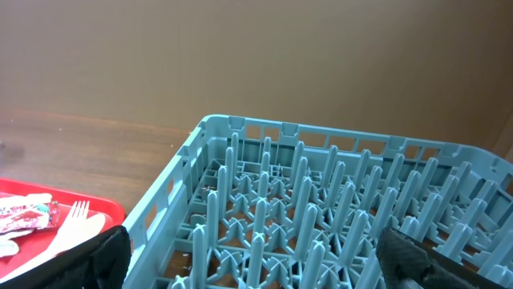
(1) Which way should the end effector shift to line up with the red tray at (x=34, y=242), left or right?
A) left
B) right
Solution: A)
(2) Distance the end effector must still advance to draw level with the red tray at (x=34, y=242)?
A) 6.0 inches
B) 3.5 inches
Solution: A)
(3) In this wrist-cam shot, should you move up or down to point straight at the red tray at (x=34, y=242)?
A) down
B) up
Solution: A)
